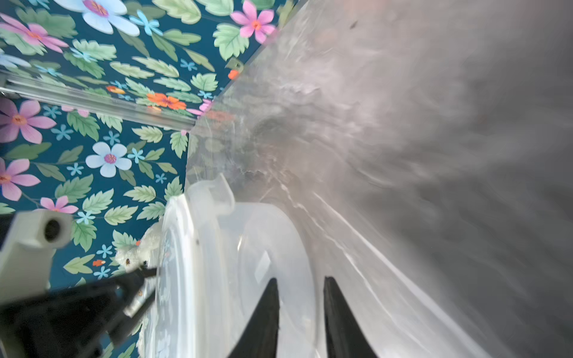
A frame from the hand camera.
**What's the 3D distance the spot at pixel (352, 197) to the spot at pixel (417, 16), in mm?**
103

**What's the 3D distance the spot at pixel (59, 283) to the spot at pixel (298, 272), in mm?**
682

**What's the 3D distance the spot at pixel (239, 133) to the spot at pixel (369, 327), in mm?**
260

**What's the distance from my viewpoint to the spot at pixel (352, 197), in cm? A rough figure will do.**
13

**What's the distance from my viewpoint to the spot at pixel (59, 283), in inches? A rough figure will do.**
19

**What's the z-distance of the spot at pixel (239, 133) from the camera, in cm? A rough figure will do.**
30

